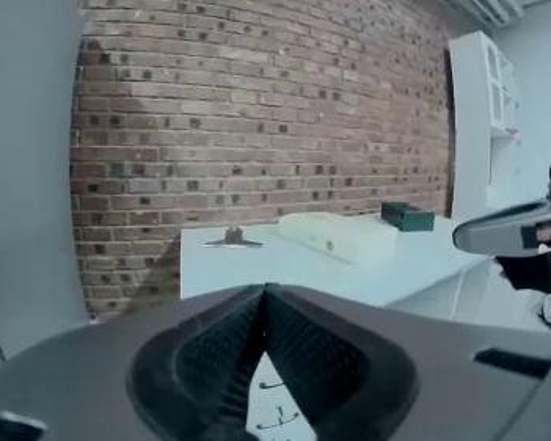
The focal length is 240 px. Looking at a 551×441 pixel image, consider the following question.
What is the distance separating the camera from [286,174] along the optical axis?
99.5 cm

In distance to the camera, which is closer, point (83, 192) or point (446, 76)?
point (83, 192)

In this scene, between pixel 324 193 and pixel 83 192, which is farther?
pixel 324 193

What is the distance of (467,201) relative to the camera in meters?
1.400

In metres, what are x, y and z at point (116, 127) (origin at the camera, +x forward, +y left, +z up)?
(0.686, 0.560, 0.307)

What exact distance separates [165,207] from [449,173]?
185.7 centimetres

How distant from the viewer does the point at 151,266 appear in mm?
866

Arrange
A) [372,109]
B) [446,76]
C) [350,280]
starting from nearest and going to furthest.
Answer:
[350,280]
[372,109]
[446,76]

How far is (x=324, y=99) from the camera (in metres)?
0.979

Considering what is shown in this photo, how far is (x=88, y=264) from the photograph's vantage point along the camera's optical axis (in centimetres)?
76.7

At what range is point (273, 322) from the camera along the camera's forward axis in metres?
0.109

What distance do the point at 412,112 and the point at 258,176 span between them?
1059mm

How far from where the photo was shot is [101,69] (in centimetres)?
60.1

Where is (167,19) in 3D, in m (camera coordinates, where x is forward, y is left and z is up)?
(0.632, 0.407, 0.738)

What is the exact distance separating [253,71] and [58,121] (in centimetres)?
72.2

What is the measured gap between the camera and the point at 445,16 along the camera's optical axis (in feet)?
4.057

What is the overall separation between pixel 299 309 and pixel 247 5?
112.3 cm

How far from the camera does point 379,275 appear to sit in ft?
1.916

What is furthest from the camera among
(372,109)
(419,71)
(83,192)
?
(419,71)

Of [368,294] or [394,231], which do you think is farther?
[394,231]

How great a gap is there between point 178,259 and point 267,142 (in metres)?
0.595

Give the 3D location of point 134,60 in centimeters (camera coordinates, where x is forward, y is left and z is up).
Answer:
(63.7, 51.0, 55.6)

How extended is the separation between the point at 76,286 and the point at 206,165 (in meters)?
0.645
